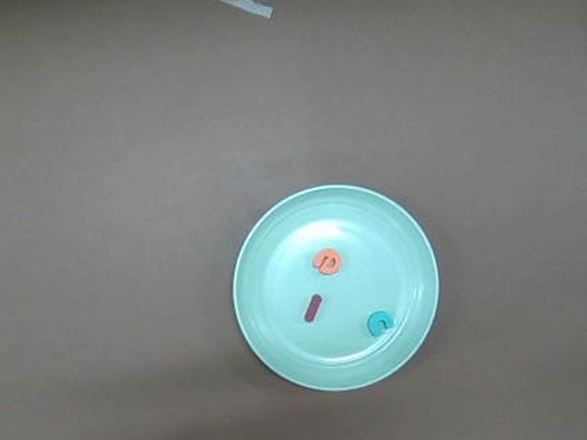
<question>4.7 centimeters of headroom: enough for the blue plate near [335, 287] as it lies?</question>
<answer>yes</answer>
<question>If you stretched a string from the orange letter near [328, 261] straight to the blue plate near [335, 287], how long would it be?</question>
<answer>~2.8 centimeters</answer>
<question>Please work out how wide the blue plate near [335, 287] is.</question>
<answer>~19.6 centimeters</answer>
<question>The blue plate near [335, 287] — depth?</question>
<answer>~53.0 centimeters</answer>
